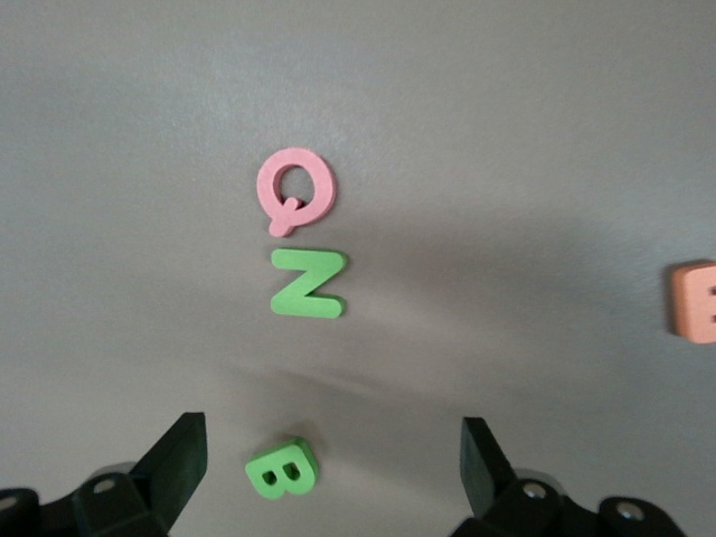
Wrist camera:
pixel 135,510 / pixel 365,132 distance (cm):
15
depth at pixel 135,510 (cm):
9
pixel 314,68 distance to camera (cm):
18
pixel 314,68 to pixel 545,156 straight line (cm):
10
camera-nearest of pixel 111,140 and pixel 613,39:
pixel 613,39
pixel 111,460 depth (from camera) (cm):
23
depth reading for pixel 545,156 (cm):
18
